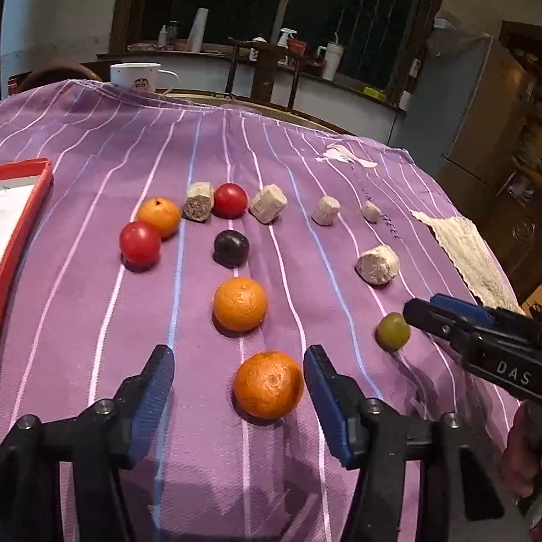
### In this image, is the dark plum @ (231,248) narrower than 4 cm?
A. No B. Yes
B

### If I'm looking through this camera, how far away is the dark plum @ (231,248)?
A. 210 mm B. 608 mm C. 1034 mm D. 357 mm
A

